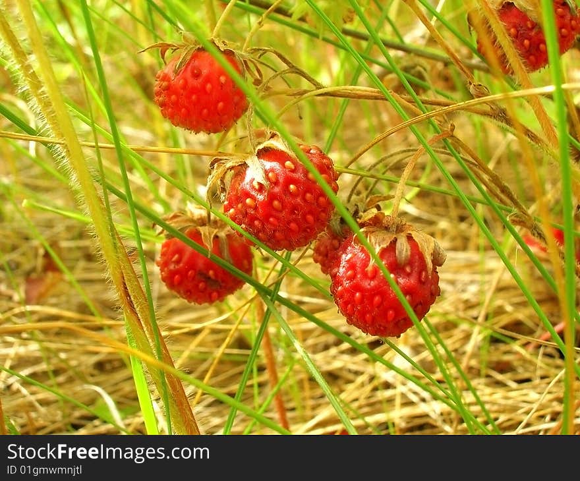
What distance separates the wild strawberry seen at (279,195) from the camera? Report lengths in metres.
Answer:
0.117 m.
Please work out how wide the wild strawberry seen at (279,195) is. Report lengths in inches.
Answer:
0.6 in.
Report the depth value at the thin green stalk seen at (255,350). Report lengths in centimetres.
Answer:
13.4 cm.
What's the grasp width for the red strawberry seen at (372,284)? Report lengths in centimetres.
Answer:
1.3 cm.
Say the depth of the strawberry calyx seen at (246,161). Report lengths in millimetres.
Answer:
120 mm.
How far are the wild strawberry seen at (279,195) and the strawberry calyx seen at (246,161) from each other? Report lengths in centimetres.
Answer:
0.6 cm.
